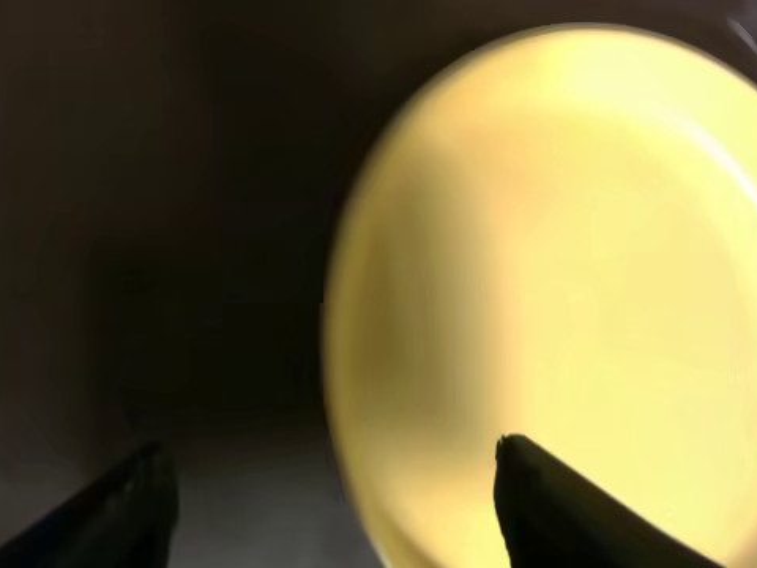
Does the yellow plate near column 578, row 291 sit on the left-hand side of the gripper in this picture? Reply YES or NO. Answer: NO
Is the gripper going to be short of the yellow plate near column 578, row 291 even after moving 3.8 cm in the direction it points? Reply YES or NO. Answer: YES
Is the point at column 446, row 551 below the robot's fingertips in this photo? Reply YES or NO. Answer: YES
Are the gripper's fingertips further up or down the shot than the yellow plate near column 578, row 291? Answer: down
